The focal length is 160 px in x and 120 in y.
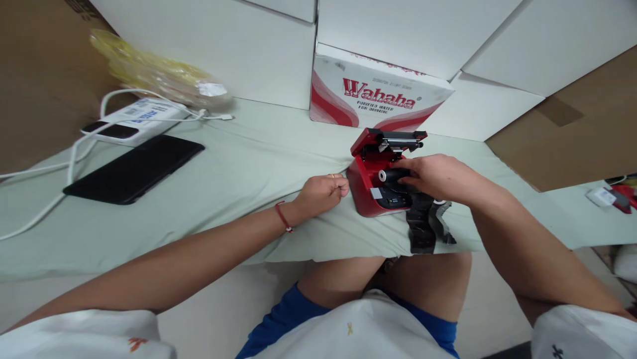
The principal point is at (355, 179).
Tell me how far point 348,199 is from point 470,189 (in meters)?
0.22

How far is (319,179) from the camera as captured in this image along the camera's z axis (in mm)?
260

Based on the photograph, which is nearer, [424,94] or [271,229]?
[271,229]

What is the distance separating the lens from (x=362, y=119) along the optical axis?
0.46m

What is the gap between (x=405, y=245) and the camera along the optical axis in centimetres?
31.5

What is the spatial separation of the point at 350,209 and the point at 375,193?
99 millimetres

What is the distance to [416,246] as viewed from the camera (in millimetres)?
315

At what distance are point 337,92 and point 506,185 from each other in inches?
29.14

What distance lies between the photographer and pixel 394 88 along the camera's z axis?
0.37 m

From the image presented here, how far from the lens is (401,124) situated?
487 millimetres

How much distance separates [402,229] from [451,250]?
0.12 metres

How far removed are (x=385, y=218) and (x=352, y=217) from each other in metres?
0.07

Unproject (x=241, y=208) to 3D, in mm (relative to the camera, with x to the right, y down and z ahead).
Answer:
(-199, 66, 274)

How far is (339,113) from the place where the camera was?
1.409 feet

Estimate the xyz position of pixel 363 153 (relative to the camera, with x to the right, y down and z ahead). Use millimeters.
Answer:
(15, -67, 306)

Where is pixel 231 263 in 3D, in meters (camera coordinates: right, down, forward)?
(-0.163, 0.146, 0.207)

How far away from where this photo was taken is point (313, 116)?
435 mm

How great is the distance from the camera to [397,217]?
1.140 ft

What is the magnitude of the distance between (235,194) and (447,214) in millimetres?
460
